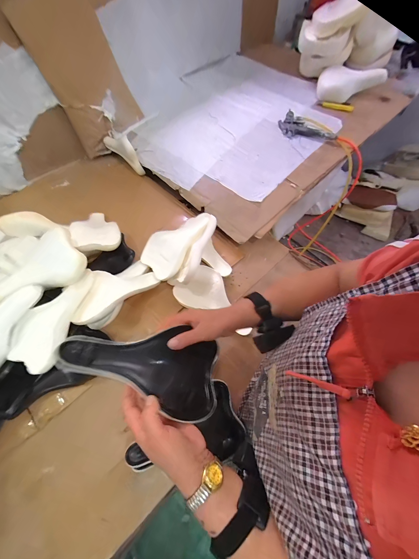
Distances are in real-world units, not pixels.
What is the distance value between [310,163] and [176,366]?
0.776 metres

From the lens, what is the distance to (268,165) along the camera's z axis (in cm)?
80.5

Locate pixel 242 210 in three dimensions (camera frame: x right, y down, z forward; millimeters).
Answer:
(110, -225, 714)

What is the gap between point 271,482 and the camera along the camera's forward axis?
0.262 meters

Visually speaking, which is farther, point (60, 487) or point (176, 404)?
point (60, 487)

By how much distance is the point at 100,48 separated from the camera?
851 millimetres

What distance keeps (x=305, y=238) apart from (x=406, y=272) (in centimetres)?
143.3

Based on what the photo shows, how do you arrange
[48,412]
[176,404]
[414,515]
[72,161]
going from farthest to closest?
[72,161], [48,412], [176,404], [414,515]

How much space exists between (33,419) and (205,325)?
49.4 centimetres

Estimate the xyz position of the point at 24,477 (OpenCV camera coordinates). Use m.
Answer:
(-0.393, 0.419, 0.460)

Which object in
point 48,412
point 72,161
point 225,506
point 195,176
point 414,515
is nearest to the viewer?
point 414,515

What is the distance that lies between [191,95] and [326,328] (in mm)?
1417

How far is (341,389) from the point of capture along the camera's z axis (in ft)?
0.690

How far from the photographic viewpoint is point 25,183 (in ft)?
2.938

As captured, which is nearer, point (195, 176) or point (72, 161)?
point (195, 176)

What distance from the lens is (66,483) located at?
456mm

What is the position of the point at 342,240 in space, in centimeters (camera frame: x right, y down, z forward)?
(91.8, -26.7, 150.7)

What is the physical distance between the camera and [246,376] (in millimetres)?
566

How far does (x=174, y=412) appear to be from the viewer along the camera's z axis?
0.311 metres

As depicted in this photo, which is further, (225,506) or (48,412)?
(48,412)

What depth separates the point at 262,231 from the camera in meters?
0.684

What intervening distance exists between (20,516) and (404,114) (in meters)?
2.114

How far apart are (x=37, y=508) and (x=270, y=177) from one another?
1.081 m
